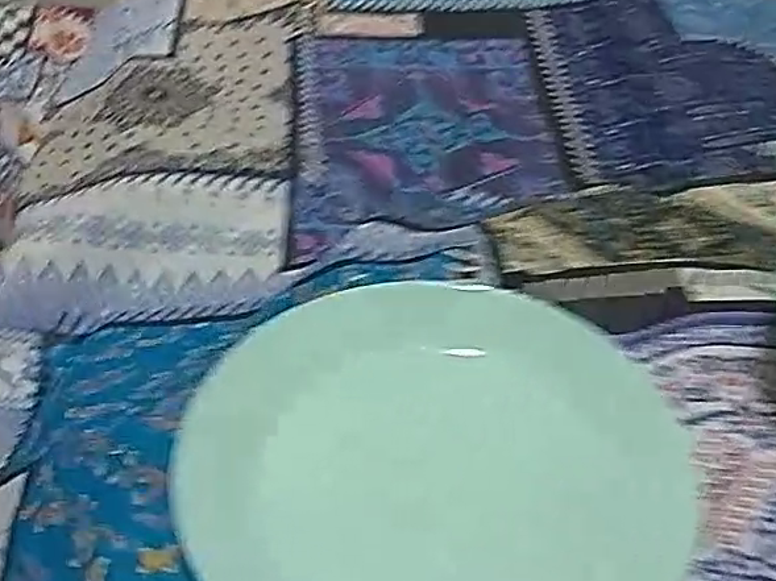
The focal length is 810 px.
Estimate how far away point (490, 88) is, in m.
0.621
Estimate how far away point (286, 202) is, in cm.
49.7
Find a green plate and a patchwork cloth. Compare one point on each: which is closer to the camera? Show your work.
Green plate: pixel (434, 498), depth ≈ 28.4 cm
Patchwork cloth: pixel (427, 96), depth ≈ 60.9 cm
Comparison: 28.4 < 60.9
Closer: green plate
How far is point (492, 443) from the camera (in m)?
0.303
